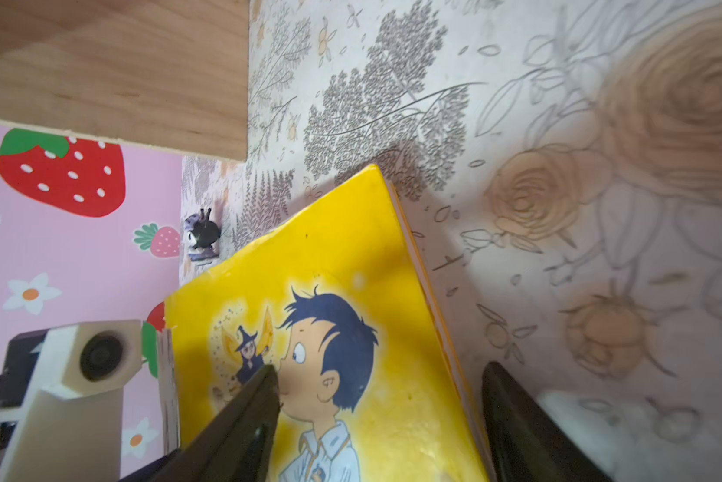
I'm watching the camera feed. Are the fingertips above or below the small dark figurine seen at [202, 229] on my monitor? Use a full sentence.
The fingertips appear below the small dark figurine seen at [202, 229] in the image.
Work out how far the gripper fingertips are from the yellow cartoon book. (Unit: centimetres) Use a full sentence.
From the end effector fingertips to the yellow cartoon book it is 4.3 centimeters.
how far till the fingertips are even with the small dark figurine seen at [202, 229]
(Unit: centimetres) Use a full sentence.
Looking down the gripper's axis, the fingertips are behind the small dark figurine seen at [202, 229] by 24.6 centimeters.
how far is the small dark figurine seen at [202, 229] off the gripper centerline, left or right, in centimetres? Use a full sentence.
Lining my fingers up with the small dark figurine seen at [202, 229] takes a sideways move of 21.1 centimeters left.
